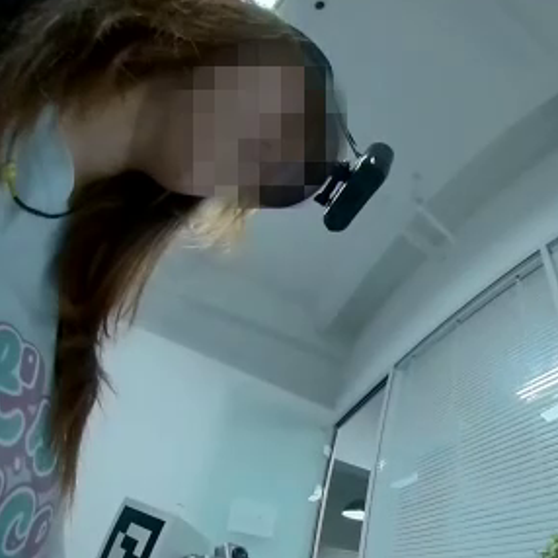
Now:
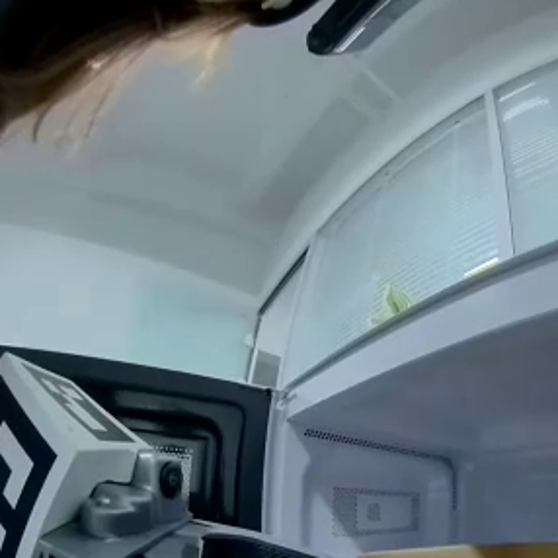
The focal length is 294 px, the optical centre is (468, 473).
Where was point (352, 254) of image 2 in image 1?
[435, 396]
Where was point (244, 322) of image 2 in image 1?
[322, 434]
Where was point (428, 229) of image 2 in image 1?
[512, 391]
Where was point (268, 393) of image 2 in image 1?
out of view
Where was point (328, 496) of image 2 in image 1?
out of view
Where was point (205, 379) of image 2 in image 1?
out of view
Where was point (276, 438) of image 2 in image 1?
out of view
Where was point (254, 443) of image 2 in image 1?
out of view
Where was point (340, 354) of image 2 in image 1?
out of view
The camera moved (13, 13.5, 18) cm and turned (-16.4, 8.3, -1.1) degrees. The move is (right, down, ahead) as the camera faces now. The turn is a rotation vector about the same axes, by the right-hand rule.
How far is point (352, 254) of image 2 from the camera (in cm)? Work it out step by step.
Same point in image 1: (435, 396)
Lens distortion: too large to triangulate
Depth ≈ 92.3 cm
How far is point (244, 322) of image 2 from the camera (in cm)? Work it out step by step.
Same point in image 1: (322, 434)
Lens distortion: too large to triangulate
Depth ≈ 165.3 cm
